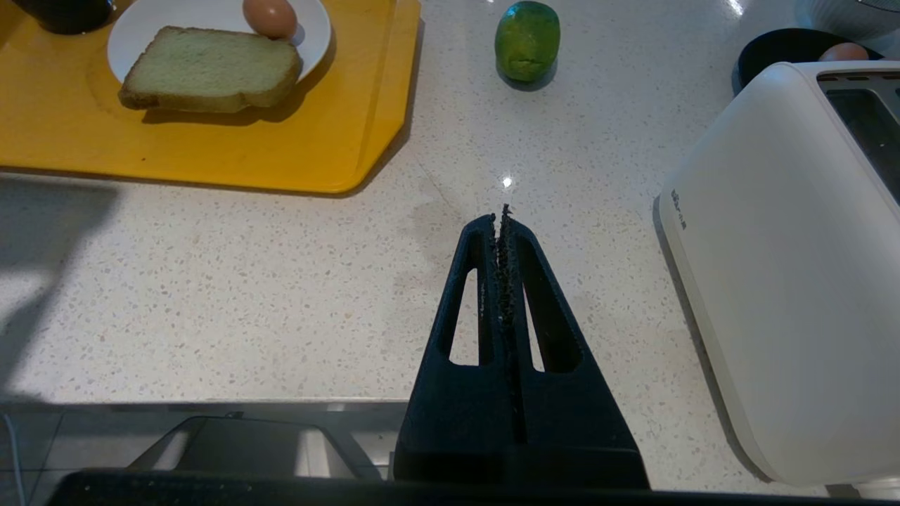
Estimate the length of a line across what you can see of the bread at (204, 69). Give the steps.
Physical size ≈ 14.0 cm
Edges: (132, 67), (298, 73)
Size in pixels = √((298 - 132)² + (73 - 67)²) = 166 px
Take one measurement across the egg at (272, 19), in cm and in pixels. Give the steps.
Physical size ≈ 4.8 cm
Edges: (245, 19), (296, 19)
Size in pixels = 296 - 245 = 51 px
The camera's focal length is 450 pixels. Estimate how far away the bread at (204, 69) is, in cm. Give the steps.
Depth = focal length × physical size / size in pixels = 450 × 14.0 / 166 = 38.0 cm
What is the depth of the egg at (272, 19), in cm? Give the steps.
Depth = focal length × physical size / size in pixels = 450 × 4.8 / 51 = 42.4 cm
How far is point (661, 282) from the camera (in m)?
0.365
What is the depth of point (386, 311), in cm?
33.6
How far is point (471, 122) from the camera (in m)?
0.429
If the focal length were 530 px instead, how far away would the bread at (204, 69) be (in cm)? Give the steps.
Depth = focal length × physical size / size in pixels = 530 × 14.0 / 166 = 44.7 cm
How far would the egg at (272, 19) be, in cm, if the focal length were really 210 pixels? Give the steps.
Depth = focal length × physical size / size in pixels = 210 × 4.8 / 51 = 19.8 cm
